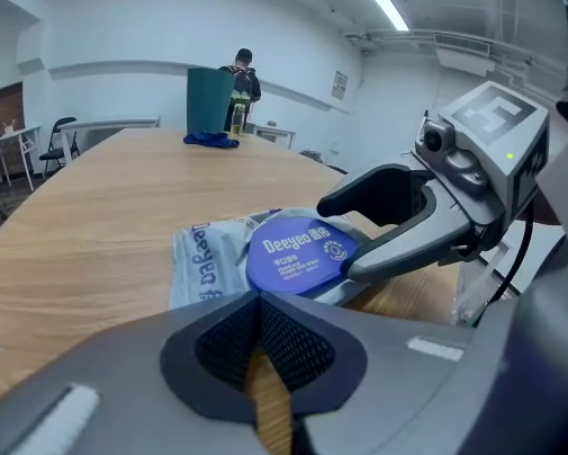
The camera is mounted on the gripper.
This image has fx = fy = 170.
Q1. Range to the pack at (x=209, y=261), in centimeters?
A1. I'd estimate 11.7 cm.

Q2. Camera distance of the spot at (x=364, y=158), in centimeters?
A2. About 357.2 cm.

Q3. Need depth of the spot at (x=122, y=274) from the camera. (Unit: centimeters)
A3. Its depth is about 9.9 cm.

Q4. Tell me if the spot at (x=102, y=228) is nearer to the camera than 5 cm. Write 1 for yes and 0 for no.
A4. 0

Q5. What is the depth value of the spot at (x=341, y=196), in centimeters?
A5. Close to 17.1 cm.

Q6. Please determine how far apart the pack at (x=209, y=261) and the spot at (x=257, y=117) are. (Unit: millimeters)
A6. Around 3077 mm.

